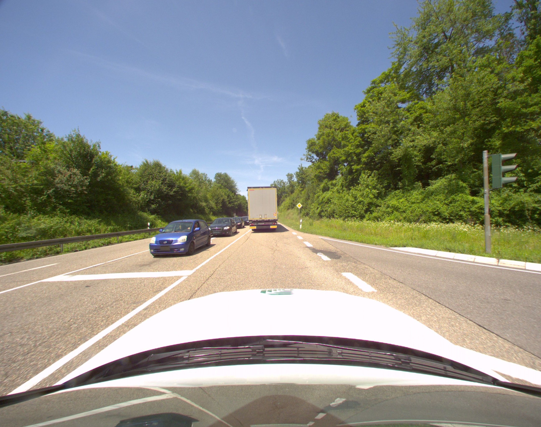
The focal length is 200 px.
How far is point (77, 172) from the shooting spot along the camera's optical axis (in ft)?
50.4

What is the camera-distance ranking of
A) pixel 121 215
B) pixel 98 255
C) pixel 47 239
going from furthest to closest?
pixel 121 215 > pixel 47 239 > pixel 98 255

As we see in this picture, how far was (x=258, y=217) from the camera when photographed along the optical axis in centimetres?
1713

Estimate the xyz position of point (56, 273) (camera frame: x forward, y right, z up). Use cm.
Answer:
(607, -652, -182)

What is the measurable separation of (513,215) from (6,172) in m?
32.9

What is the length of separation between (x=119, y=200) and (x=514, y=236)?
2860 cm

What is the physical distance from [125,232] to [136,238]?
1391 millimetres

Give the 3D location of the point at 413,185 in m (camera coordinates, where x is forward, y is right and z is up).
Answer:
(21.31, 14.65, 2.83)

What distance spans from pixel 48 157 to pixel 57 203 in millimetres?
4444

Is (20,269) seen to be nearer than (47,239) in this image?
Yes

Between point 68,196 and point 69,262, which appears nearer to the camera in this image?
point 69,262

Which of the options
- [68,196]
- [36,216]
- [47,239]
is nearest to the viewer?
[47,239]

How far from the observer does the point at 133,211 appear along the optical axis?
21.9 m

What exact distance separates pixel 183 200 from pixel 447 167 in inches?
1323

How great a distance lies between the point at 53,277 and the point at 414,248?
40.1 ft

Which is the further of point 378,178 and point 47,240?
point 378,178

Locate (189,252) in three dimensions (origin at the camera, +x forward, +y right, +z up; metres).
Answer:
(8.27, -3.47, -1.61)

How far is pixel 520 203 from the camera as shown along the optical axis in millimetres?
12623

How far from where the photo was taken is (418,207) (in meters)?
17.1

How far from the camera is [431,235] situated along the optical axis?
36.8ft

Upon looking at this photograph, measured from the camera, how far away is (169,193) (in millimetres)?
27057

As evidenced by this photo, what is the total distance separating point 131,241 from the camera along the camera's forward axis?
1620cm

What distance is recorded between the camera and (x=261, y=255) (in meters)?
7.88
